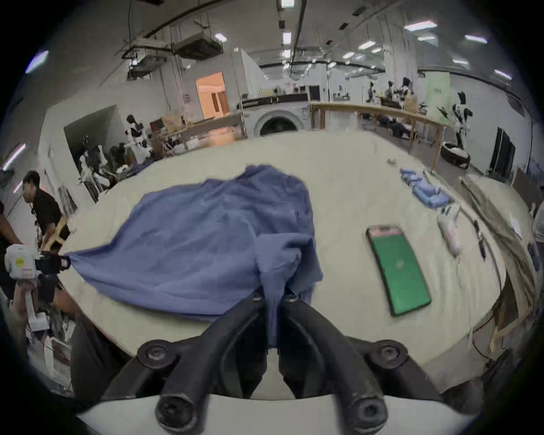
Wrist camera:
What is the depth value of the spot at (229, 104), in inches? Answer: Roughly 193.2 inches.
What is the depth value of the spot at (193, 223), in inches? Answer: Roughly 13.3 inches.
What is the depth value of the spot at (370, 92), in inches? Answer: Roughly 152.4 inches.
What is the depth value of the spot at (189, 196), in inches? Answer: Roughly 16.9 inches.
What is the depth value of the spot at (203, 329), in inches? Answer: Roughly 6.9 inches.
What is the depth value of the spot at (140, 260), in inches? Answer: Roughly 10.7 inches.
